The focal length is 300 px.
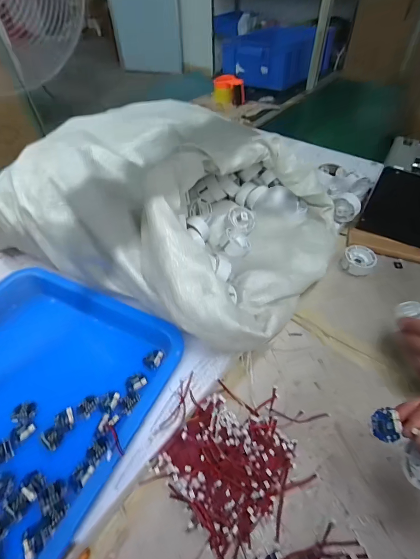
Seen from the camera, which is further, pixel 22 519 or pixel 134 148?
pixel 134 148

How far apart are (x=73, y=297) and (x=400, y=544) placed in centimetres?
51.1

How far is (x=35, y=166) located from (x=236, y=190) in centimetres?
35.7

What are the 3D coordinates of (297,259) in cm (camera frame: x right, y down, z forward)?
(14.9, -3.3, 52.2)

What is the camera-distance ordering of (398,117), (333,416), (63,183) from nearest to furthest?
(333,416) < (63,183) < (398,117)

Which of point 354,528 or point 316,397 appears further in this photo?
point 316,397

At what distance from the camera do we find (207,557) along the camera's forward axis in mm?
317

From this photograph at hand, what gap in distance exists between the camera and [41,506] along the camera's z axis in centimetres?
31.7

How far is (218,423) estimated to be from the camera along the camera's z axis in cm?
37.2

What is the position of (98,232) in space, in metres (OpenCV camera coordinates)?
(-0.156, -0.066, 0.429)

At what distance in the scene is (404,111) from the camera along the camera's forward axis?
0.893 m

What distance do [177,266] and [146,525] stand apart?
28.9cm

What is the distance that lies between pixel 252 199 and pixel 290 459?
47.5cm

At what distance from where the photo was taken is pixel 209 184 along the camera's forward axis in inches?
23.77

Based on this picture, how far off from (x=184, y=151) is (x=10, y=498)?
46.3 cm

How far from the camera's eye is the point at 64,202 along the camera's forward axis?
44.4 cm

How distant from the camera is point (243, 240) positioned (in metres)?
0.556

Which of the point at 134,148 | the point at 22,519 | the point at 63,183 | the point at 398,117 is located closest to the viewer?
the point at 22,519

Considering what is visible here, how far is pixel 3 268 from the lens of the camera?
577 mm

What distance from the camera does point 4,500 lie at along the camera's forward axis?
0.321 meters

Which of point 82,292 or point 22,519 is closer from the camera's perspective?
point 22,519

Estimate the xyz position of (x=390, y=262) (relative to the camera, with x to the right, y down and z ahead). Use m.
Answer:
(0.334, -0.032, 0.566)

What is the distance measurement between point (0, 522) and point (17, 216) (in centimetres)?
40.0
